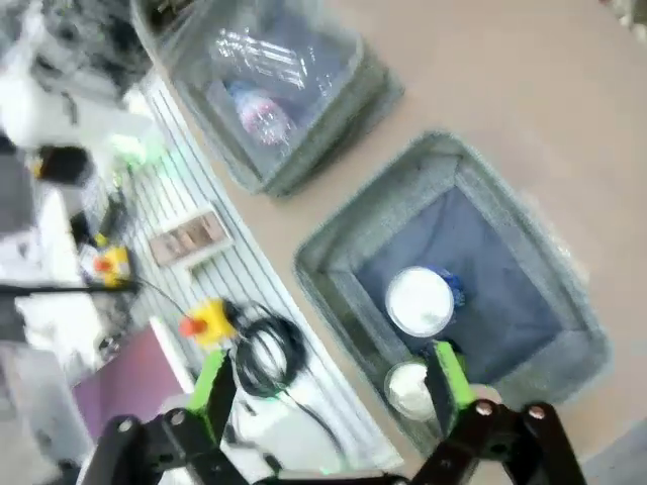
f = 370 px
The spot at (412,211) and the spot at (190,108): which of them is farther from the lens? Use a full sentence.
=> Of the spot at (412,211) and the spot at (190,108), the more remote from the camera is the spot at (190,108).
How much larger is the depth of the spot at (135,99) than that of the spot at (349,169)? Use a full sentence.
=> Relative to the spot at (349,169), the spot at (135,99) is further back by 41 centimeters.
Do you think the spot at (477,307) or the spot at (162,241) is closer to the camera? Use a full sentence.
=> Between the spot at (162,241) and the spot at (477,307), the nearer to the camera turns out to be the spot at (477,307).
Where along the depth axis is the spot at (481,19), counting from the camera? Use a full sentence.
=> The camera is separated from the spot at (481,19) by 37 centimeters.
